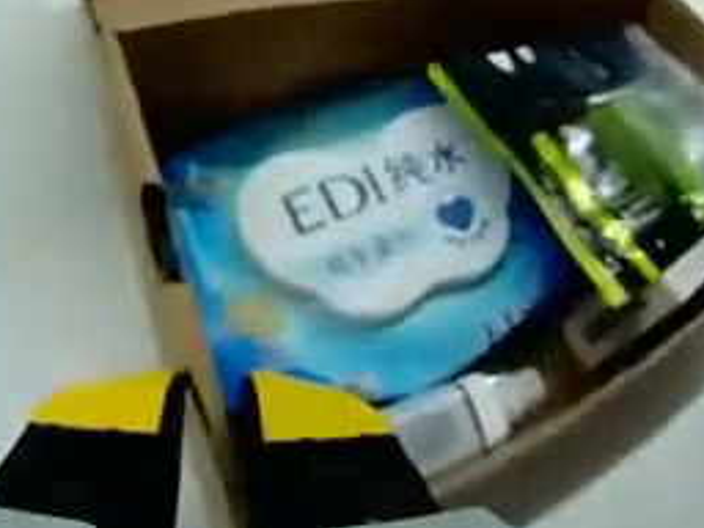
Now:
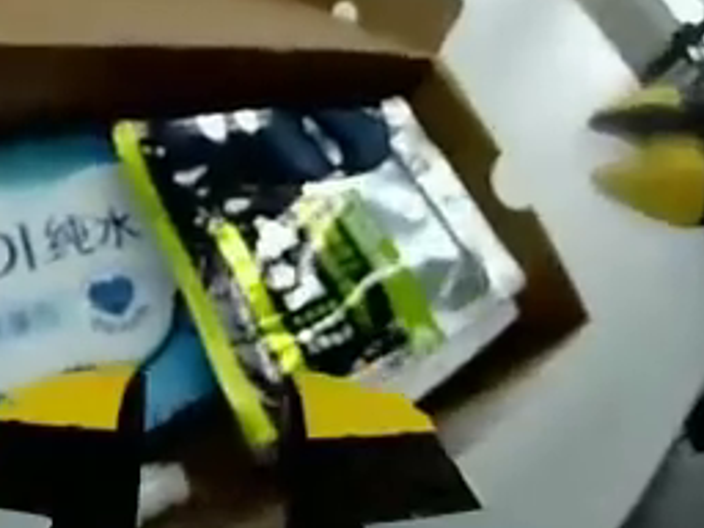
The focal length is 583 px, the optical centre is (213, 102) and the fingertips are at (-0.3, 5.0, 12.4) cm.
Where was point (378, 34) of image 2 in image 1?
out of view
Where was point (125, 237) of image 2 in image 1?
[455, 165]
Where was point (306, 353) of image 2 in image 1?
[632, 232]
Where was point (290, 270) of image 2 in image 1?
[598, 166]
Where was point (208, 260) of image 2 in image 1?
[535, 165]
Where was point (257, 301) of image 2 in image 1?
[581, 193]
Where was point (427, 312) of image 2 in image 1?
out of view
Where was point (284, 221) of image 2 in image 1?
[583, 127]
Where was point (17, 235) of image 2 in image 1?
[363, 175]
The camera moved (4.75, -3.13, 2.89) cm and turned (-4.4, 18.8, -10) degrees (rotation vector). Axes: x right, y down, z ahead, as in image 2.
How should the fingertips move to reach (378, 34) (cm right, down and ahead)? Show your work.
Match in image 1: out of view, so can't triangulate
Estimated depth ~ 32.0 cm
Right of the camera ~ 9.3 cm
Down from the camera ~ -3.8 cm
From the fingertips = (right, down, depth) - fingertips = (9.3, -3.8, 32.0) - (-0.3, 5.0, 12.4) = (9.6, -8.8, 19.6) cm
Between the fingers? no
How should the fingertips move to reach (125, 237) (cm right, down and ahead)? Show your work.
Match in image 1: (455, 165)
Lens distortion: too large to triangulate
Estimated depth ~ 20.1 cm
Right of the camera ~ -3.1 cm
Down from the camera ~ 4.8 cm
From the fingertips = (right, down, depth) - fingertips = (-3.1, 4.8, 20.1) - (-0.3, 5.0, 12.4) = (-2.8, -0.2, 7.7) cm
Between the fingers? no
